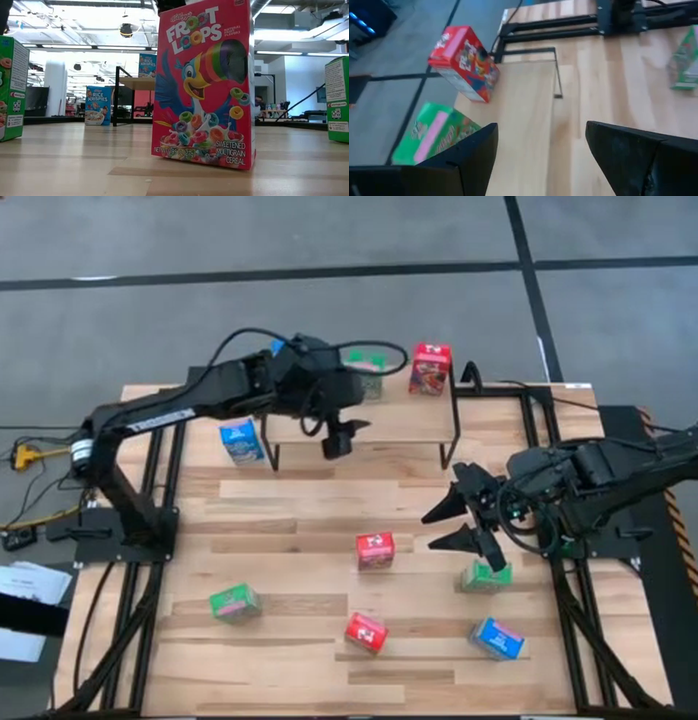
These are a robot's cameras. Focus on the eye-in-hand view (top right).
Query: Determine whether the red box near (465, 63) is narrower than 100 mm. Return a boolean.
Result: True
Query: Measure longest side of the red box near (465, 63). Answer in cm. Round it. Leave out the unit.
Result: 13
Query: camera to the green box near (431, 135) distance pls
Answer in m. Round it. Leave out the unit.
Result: 0.19
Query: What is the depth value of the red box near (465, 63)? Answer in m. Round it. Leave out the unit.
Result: 0.27
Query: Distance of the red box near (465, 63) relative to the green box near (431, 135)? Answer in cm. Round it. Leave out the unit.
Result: 12
